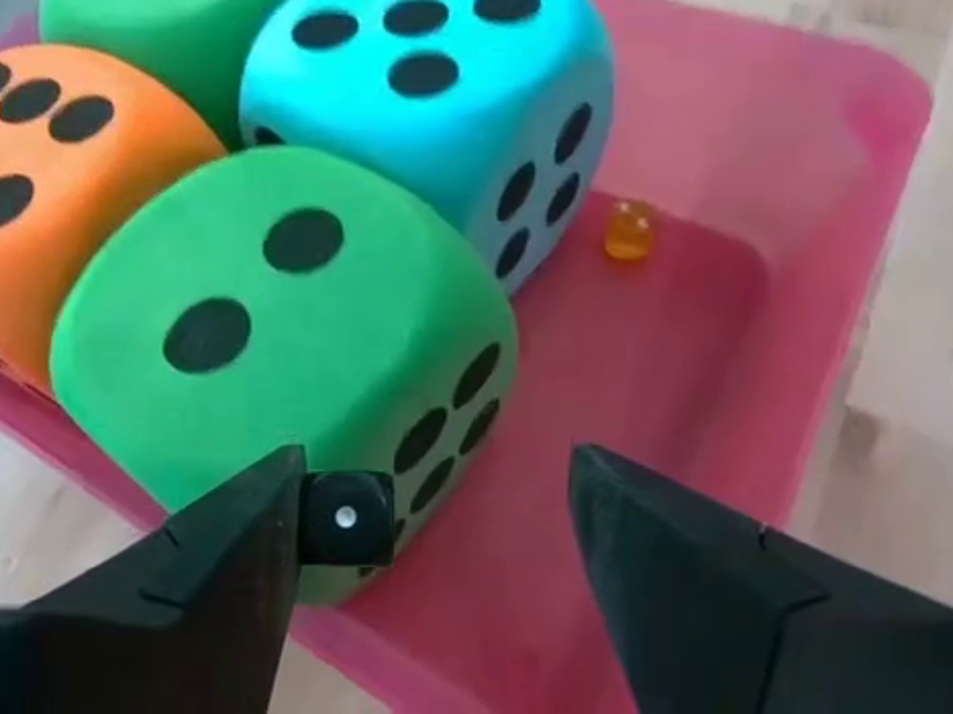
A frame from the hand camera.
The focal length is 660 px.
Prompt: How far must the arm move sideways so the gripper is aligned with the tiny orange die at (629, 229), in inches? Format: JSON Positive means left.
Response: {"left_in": -2.7}

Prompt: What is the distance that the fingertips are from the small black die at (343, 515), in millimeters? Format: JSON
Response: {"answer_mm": 21}

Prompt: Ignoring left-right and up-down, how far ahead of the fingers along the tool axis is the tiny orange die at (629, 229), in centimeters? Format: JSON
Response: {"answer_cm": 11.7}

